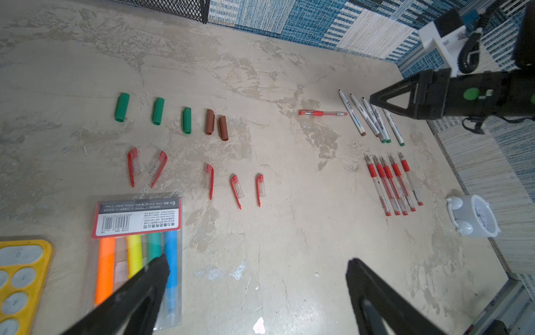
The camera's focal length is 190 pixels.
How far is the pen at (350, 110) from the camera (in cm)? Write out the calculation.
True span ≈ 13.3 cm
Edge pixels: (338, 90), (364, 135)
Span in pixels = √((364 - 338)² + (135 - 90)²) = 52 px
Depth = focal length × true span / span in pixels = 190 × 13.3 / 52 = 48.6 cm
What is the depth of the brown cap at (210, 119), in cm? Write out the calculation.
True span ≈ 4.5 cm
Edge pixels: (209, 134), (211, 109)
Span in pixels = √((211 - 209)² + (134 - 109)²) = 25 px
Depth = focal length × true span / span in pixels = 190 × 4.5 / 25 = 34.2 cm
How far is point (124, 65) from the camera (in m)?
0.307
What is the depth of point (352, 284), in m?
0.091
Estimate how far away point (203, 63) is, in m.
0.368
